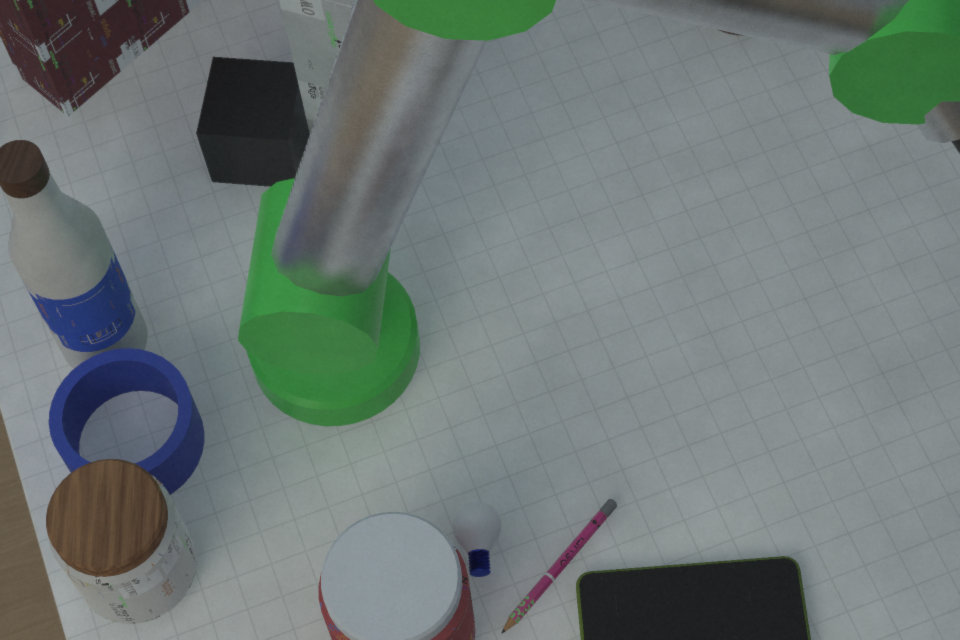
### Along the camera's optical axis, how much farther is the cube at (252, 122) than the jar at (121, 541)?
0.17 metres.

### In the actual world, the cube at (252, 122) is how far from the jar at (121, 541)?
0.33 metres.

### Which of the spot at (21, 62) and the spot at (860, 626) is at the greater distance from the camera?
The spot at (21, 62).

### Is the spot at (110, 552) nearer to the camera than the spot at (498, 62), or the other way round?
The spot at (110, 552).

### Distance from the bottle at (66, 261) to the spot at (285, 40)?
0.33 metres.

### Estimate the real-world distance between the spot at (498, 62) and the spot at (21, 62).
0.35 metres.

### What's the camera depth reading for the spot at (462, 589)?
1.11 metres.

